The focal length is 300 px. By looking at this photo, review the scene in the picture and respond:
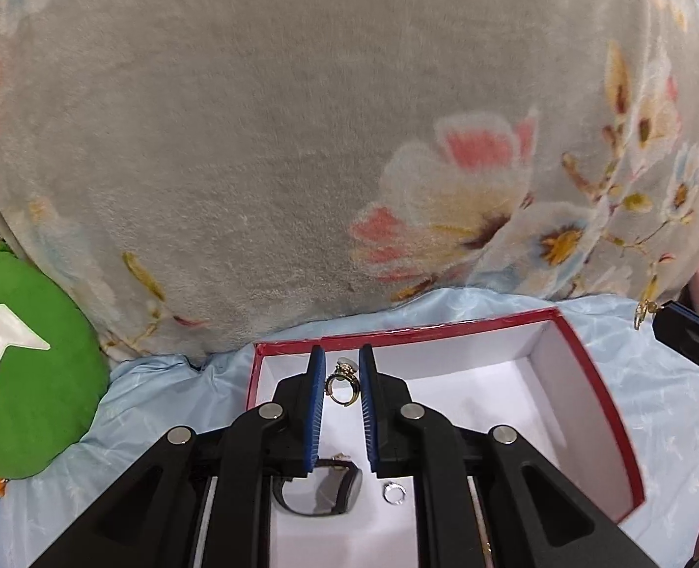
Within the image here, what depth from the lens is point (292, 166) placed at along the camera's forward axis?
21.0 cm

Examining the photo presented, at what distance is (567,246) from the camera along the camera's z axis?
0.991 ft

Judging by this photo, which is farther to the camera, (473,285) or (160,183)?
(473,285)

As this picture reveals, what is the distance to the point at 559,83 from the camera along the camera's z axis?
0.17m

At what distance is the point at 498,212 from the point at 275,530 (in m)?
0.37

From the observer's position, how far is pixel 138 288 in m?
0.27

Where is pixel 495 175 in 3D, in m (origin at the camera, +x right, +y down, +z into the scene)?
(0.129, -0.094, 0.231)

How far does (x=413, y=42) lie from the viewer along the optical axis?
149 mm

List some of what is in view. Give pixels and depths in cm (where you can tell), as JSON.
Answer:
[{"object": "red-rimmed white box", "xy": [578, 350], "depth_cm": 24.3}, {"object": "gold ring", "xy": [341, 382]}]

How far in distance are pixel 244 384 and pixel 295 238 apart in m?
0.18

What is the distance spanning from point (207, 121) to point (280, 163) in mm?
64

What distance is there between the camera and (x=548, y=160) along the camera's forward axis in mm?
223

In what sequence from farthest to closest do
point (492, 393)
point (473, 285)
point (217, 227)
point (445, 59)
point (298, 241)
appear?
point (473, 285) > point (492, 393) > point (298, 241) > point (217, 227) > point (445, 59)

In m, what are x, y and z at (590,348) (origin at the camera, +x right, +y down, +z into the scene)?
(0.341, 0.094, 0.322)

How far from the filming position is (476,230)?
0.904 feet

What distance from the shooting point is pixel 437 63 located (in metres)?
0.16

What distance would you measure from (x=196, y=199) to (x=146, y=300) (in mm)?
152

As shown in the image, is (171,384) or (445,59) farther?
(171,384)
